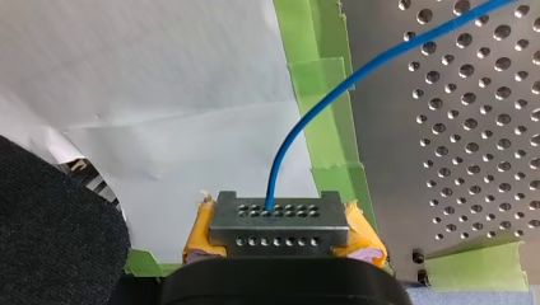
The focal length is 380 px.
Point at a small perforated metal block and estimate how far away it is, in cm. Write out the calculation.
Position in the image: (305, 228)
Edge pixels: (212, 224), (347, 224)
Span in pixels = 347 - 212 = 135 px
Real span ~ 4.0 cm
Depth = focal length * real span / span in pixels = 380 * 4.0 / 135 = 11.3 cm
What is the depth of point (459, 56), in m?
0.239
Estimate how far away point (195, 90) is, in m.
0.315
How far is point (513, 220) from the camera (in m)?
0.305
